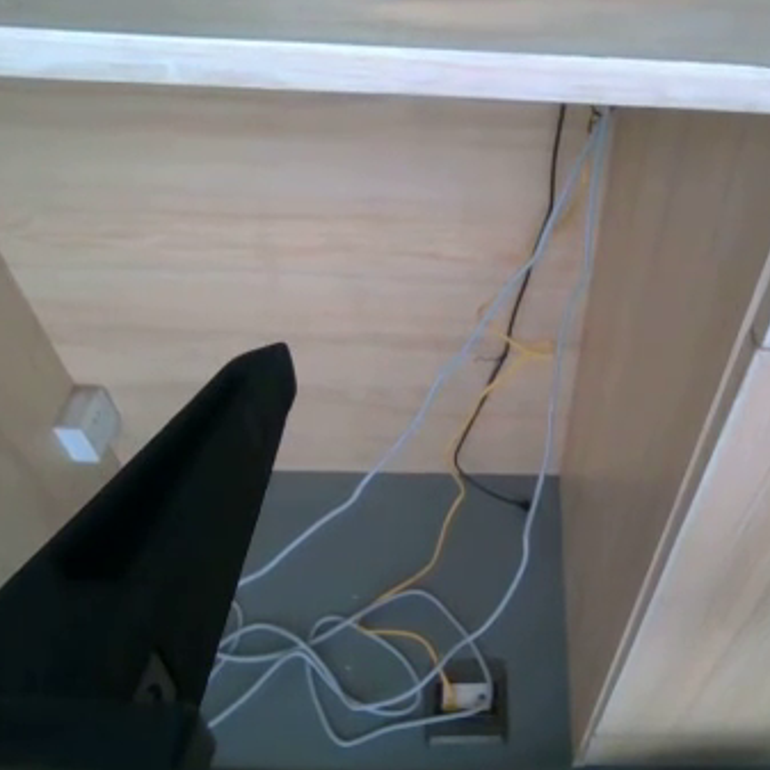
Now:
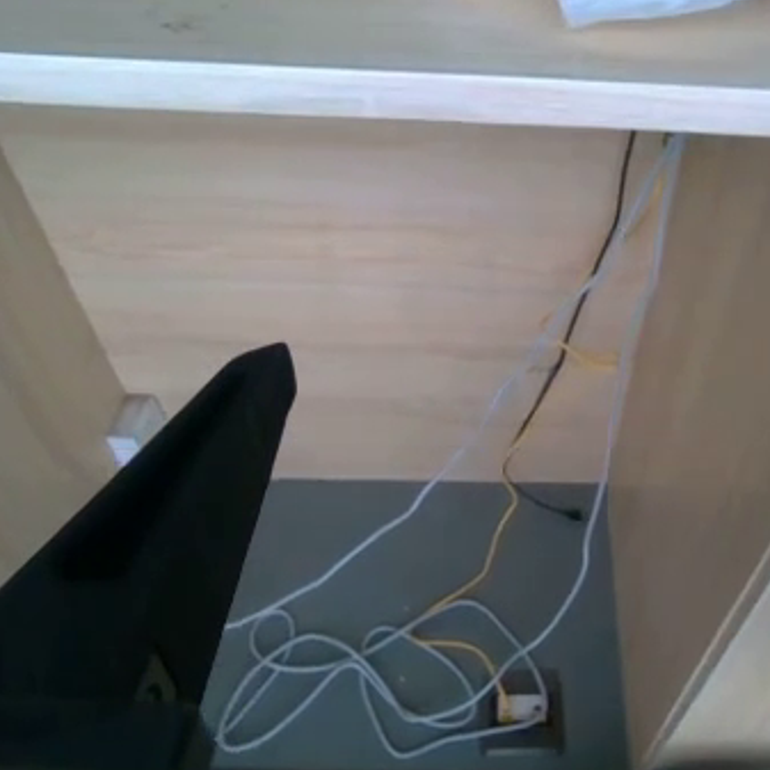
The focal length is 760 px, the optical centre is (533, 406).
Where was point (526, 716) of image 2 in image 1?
[470, 704]
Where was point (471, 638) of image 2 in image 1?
[417, 627]
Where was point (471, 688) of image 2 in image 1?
[416, 677]
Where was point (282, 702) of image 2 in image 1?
[227, 691]
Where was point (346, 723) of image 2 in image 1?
[291, 711]
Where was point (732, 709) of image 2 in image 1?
[654, 695]
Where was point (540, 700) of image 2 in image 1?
[485, 688]
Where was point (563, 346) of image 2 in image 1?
[506, 335]
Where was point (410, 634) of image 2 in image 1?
[357, 623]
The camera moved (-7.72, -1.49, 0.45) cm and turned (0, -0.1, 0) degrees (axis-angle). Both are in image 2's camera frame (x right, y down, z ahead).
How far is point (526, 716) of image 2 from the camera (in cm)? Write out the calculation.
Same point in image 1: (470, 704)
Lens distortion: small
Corrected for the turn = (470, 704) rotated by (0, 0.1, 0) degrees = (471, 704)
Parallax in x = 471 - 526 = -55 px
Pixels from centre = 471 - 533 = -62 px
Depth = (focal length * move right - pixels from centre * move ahead) / parallax = (760 * (-7.72) - (-62) * 0.45) / (-55) = (-5867.2 - (-27.9)) / (-55) = -5839.3 / (-55) = 106.2 cm
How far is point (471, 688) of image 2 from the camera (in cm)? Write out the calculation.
Same point in image 1: (416, 677)
Lens distortion: small
Corrected for the turn = (416, 677) rotated by (0, 0.1, 0) degrees = (417, 677)
Parallax in x = 417 - 471 = -54 px
Pixels from centre = 417 - 533 = -116 px
Depth = (focal length * move right - pixels from centre * move ahead) / parallax = (760 * (-7.72) - (-116) * 0.45) / (-54) = (-5867.2 - (-52.2)) / (-54) = -5815 / (-54) = 107.7 cm
